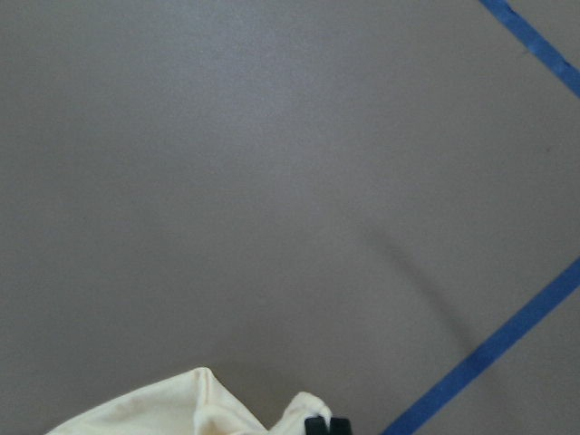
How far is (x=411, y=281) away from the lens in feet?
0.684

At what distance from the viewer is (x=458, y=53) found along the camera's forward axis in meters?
0.218

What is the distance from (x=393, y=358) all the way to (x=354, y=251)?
5.5 centimetres

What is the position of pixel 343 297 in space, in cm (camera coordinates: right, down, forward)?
(2.6, 4.1, 21.0)

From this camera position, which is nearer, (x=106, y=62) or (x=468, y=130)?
(x=468, y=130)

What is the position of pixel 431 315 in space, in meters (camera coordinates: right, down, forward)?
(0.069, 0.049, 0.206)

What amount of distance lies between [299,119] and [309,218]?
0.175 feet

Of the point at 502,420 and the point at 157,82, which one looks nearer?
the point at 502,420

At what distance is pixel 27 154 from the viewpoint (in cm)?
23.2

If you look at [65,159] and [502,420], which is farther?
[65,159]

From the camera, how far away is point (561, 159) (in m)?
0.209

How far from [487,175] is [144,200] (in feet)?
0.583

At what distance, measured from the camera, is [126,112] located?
230 mm

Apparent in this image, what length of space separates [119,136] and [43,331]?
0.362 feet

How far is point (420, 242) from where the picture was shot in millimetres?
210

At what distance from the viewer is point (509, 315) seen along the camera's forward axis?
0.666 feet

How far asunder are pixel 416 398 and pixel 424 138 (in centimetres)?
12.9

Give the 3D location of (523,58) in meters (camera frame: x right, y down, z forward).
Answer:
(0.120, -0.081, 0.215)

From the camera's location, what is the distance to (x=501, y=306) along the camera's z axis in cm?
20.4

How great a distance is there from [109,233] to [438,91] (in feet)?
0.617

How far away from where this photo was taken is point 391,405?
20.3cm
